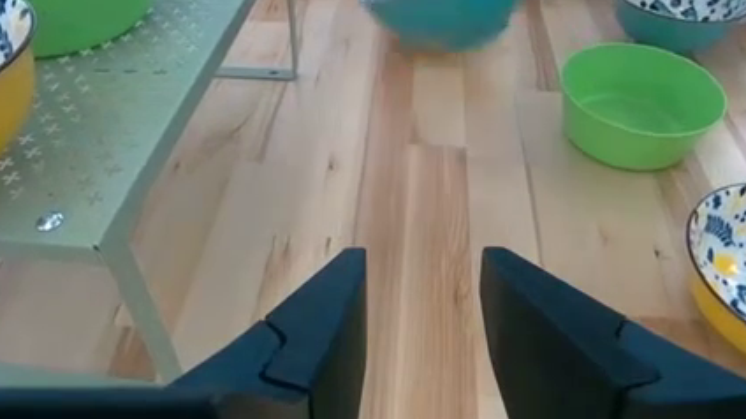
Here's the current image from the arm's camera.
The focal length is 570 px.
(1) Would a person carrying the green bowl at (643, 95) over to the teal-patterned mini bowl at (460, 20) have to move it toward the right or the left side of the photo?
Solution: left
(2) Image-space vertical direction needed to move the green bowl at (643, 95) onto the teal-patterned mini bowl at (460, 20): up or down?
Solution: up
